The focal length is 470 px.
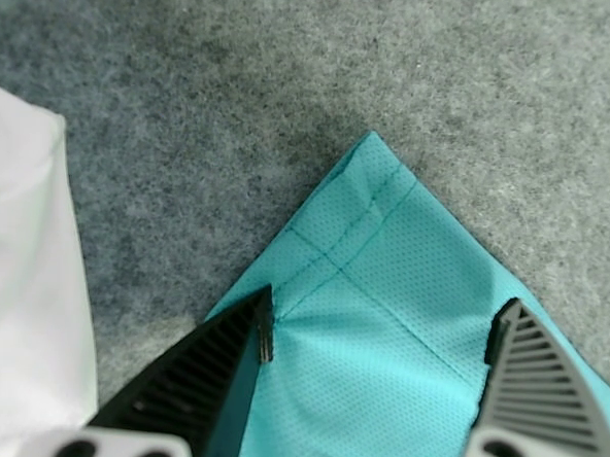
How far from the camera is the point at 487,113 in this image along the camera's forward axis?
149mm

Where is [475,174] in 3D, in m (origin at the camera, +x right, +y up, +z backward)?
(0.054, 0.017, -0.151)

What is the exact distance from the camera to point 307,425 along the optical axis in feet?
0.470

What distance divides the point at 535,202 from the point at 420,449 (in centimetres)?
8.8

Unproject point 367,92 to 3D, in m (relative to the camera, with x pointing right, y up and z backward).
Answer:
(0.018, 0.040, -0.140)

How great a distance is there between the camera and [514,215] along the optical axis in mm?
156

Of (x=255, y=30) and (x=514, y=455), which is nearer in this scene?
(x=514, y=455)

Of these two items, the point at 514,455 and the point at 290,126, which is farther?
the point at 290,126

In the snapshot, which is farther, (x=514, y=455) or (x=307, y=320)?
(x=307, y=320)

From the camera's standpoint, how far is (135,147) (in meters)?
0.128

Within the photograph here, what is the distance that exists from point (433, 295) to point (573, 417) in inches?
2.44

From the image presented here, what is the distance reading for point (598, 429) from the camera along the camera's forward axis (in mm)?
82

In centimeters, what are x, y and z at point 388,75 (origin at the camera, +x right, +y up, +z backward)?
(2.5, 4.5, -14.1)

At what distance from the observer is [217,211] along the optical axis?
0.447 ft

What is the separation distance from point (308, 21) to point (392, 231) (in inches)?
2.58

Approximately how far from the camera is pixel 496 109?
150 millimetres

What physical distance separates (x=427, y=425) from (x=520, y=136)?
9.7 centimetres

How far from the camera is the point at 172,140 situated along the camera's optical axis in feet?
0.427

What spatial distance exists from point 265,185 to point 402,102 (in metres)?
0.048

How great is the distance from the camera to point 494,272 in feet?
0.480

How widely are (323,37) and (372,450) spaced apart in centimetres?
12.6
